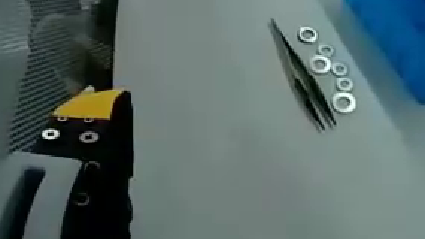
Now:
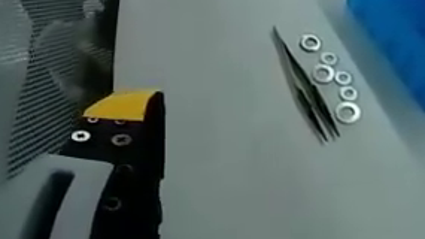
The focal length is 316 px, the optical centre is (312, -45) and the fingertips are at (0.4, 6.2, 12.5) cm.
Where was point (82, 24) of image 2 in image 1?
[80, 17]
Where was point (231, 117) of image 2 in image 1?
[229, 107]
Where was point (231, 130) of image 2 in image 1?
[229, 120]
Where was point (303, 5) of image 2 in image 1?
out of view
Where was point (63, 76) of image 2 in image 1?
[60, 68]
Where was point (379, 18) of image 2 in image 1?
[375, 12]
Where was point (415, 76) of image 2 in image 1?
[409, 69]
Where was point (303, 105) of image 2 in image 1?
[301, 95]
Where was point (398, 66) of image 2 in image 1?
[394, 59]
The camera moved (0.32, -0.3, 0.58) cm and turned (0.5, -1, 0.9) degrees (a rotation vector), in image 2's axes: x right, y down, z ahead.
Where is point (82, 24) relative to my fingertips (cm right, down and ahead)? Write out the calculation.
In image 1: (80, 17)
Lens distortion: too large to triangulate
Depth by eye ≈ 25.0 cm
Right of the camera ≈ -23.2 cm
Down from the camera ≈ 6.9 cm
Offset = (right, down, depth) - fingertips = (-23.2, 6.9, 25.0) - (0.4, 6.2, 12.5) = (-23.6, 0.7, 12.5) cm
Between the fingers? no
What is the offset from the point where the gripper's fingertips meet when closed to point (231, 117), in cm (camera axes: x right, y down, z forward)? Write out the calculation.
In image 1: (229, 107)
Lens distortion: too large to triangulate
Depth by eye ≈ 21.1 cm
Right of the camera ≈ -6.1 cm
Down from the camera ≈ 12.2 cm
Offset = (right, down, depth) - fingertips = (-6.1, 12.2, 21.1) - (0.4, 6.2, 12.5) = (-6.5, 6.0, 8.6) cm
Between the fingers? no
